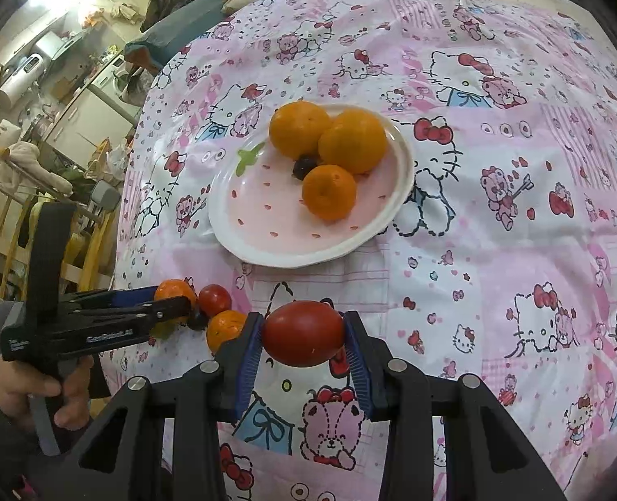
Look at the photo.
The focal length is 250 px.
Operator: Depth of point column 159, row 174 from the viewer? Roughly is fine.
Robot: 31 cm.
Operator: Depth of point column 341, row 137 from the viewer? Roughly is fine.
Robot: 19 cm.
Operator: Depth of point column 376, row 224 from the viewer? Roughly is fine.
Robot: 17 cm.
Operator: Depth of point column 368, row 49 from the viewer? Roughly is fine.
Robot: 26 cm.
